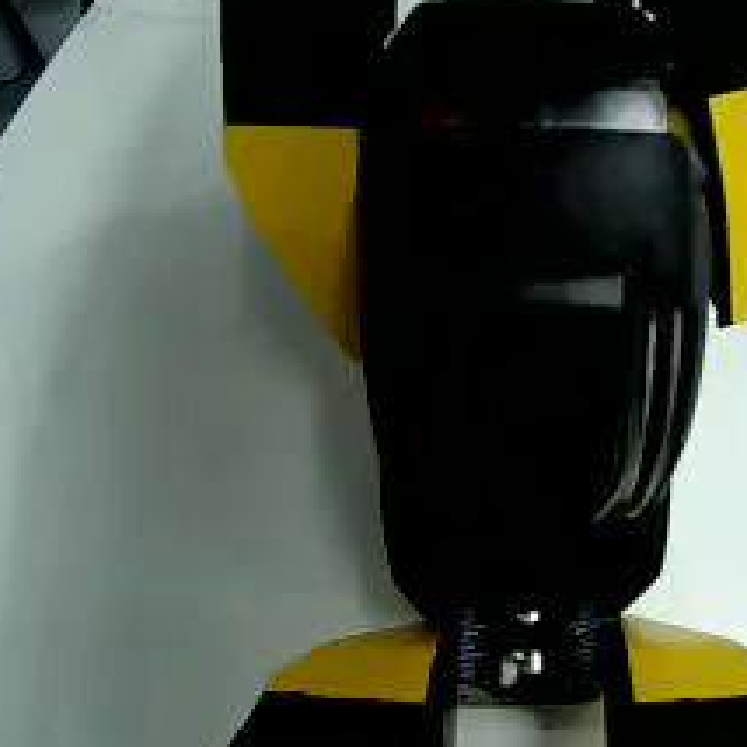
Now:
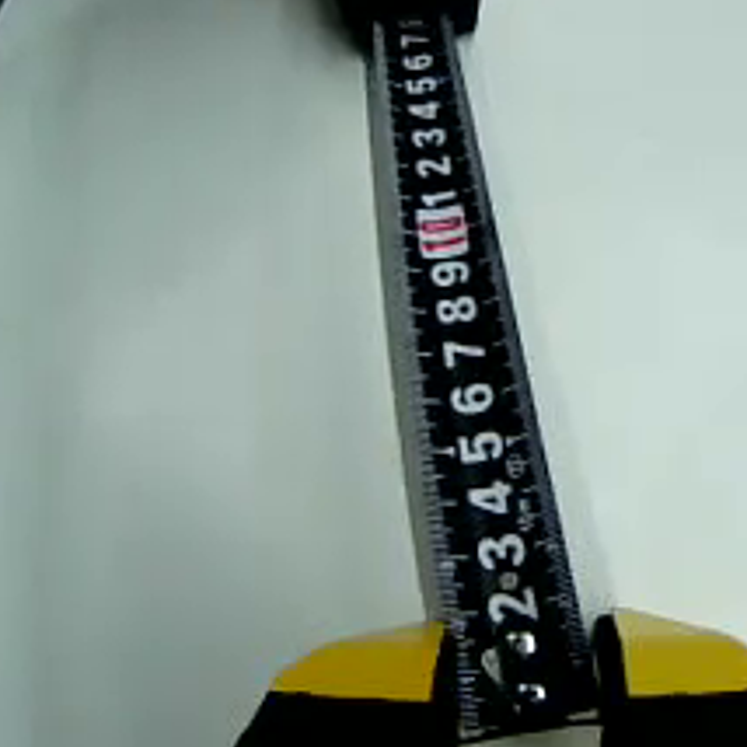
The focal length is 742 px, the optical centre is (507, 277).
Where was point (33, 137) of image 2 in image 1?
out of view
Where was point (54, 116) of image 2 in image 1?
out of view
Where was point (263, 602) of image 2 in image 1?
out of view
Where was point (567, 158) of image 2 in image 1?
out of view
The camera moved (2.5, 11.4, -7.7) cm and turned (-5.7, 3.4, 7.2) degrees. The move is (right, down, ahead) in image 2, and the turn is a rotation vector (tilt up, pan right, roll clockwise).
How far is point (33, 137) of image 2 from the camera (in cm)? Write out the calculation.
Same point in image 1: out of view, so can't triangulate
Depth ≈ 20.9 cm
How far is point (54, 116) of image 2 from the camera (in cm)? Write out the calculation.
Same point in image 1: out of view, so can't triangulate
Depth ≈ 21.4 cm
